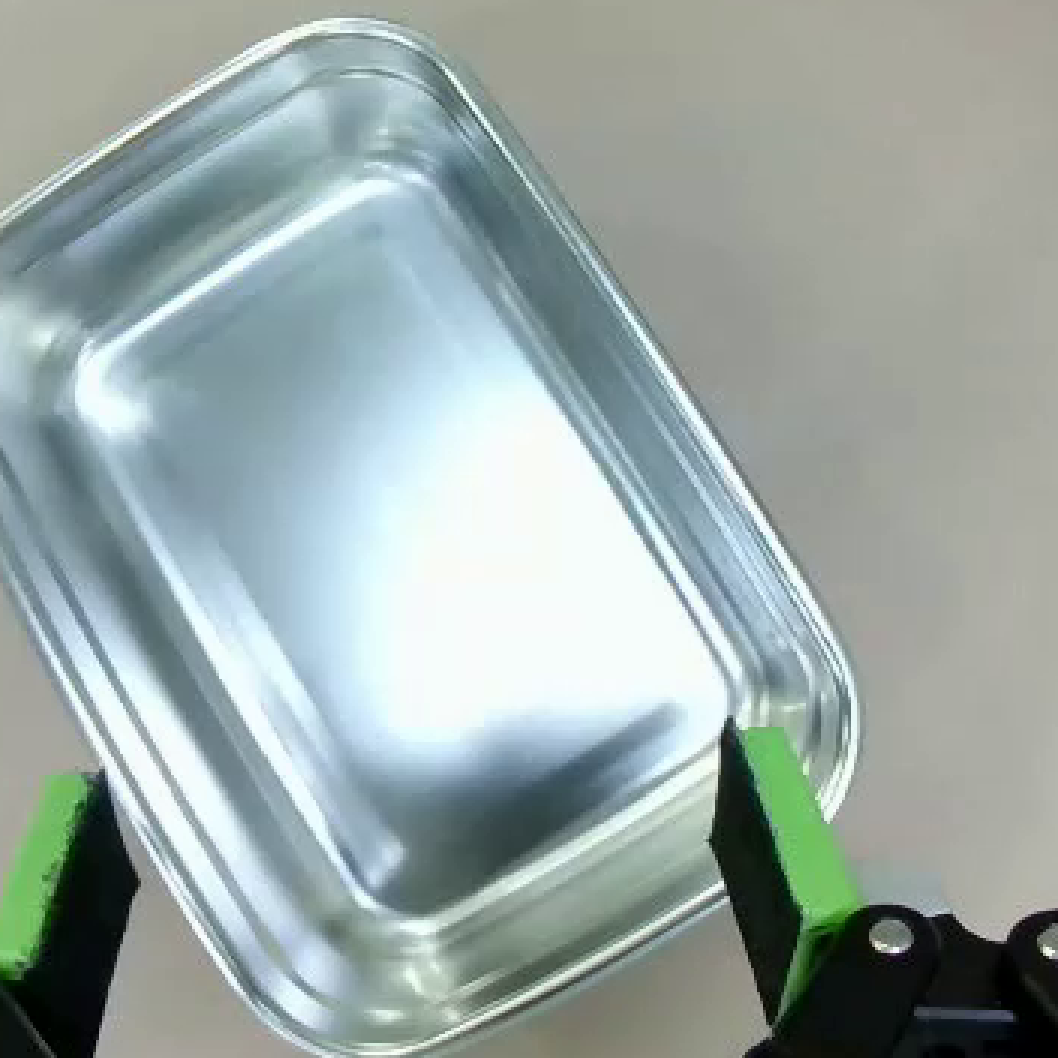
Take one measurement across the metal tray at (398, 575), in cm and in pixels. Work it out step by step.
Physical size ≈ 12.9 cm
Edge pixels: (83, 720), (666, 366)
Size in the image = √((666 - 83)² + (720 - 366)²) = 682 px
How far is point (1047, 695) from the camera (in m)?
0.224
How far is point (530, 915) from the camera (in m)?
0.231
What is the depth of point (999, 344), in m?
0.235
